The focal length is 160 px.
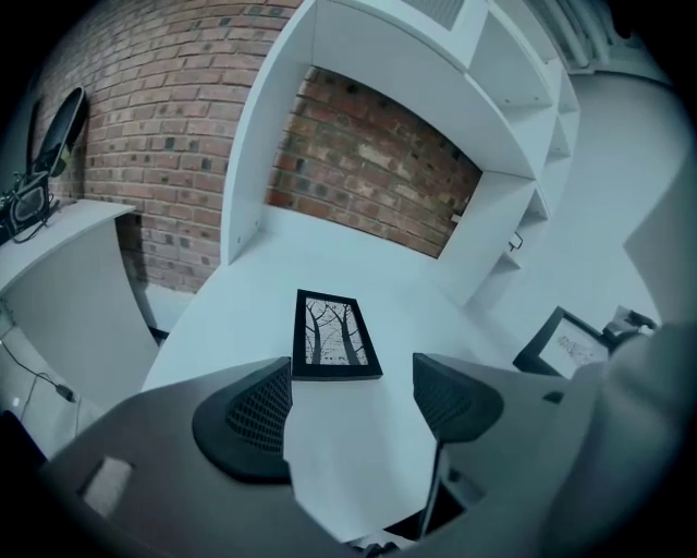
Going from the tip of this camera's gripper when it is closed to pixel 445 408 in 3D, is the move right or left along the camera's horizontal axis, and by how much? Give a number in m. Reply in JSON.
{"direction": "right", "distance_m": 0.032}

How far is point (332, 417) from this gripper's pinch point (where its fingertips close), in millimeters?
105

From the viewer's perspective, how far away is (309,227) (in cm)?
50.2

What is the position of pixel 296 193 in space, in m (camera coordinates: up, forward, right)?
(0.279, 0.506, -0.184)

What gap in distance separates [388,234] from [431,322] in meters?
0.41

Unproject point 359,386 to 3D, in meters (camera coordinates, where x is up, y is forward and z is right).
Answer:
(-0.138, 0.184, 0.010)

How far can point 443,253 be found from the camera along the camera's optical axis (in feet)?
2.17

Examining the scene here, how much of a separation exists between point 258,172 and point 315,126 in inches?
10.68

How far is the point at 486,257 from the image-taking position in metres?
0.48

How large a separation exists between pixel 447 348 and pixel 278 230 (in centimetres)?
55.1

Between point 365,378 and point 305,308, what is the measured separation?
0.14 m

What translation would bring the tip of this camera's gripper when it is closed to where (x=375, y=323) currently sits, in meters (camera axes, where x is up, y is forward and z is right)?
(-0.034, 0.190, 0.036)

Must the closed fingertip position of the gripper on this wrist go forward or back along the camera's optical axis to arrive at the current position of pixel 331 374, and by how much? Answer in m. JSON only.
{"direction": "forward", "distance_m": 0.065}

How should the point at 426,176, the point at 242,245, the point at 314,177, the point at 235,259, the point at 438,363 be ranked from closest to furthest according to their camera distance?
1. the point at 438,363
2. the point at 235,259
3. the point at 242,245
4. the point at 314,177
5. the point at 426,176

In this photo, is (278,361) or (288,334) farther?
(288,334)

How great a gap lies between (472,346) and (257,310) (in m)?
0.47

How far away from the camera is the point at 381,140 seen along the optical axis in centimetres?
45.9

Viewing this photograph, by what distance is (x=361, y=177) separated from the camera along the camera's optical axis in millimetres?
519

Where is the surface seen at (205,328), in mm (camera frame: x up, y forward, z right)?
(-66, 164, -185)

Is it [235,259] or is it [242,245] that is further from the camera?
[242,245]

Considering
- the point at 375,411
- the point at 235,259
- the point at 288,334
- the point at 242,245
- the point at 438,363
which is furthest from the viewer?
the point at 242,245

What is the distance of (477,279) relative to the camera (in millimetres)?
501

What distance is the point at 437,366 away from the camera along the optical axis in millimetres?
66

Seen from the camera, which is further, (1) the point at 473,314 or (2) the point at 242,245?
(1) the point at 473,314

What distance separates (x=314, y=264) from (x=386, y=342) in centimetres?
25.2

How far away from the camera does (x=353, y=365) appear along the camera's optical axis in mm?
196

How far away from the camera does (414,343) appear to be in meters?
0.29
